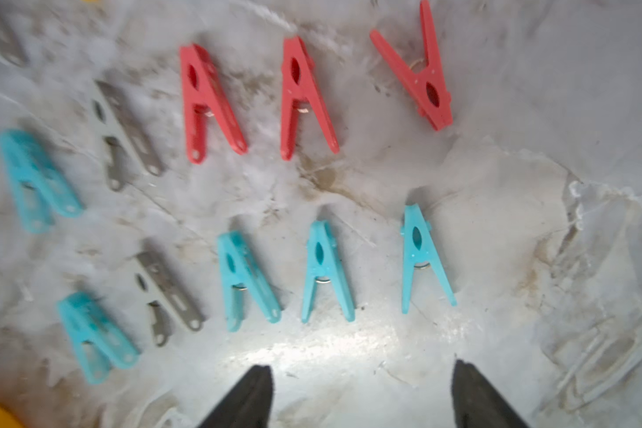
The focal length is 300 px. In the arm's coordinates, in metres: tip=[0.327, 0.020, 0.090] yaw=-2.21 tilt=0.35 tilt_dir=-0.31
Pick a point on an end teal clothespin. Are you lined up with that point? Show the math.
End teal clothespin: at (421, 258)
Where the gripper would land: (381, 285)
Error right in the image ≈ 0.021 m
Error up in the image ≈ 0.020 m
Image right, in the arm's axes = (cos(yaw), sin(yaw)) = (cos(-2.21), sin(-2.21)) = (-0.597, -0.803)
Image up, in the arm's axes = (-sin(yaw), cos(yaw)) = (0.803, -0.597)
Move = error right * image right + error up * image up = 0.021 * (-0.597, -0.803) + 0.020 * (0.803, -0.597) = (0.004, -0.029) m
New position = tip + move = (0.327, 0.020) + (0.004, -0.029) = (0.331, -0.009) m
Distance to move = sqrt(0.004^2 + (-0.029)^2) = 0.029 m
Lined up (within 0.02 m)? 0.029 >= 0.02, so no
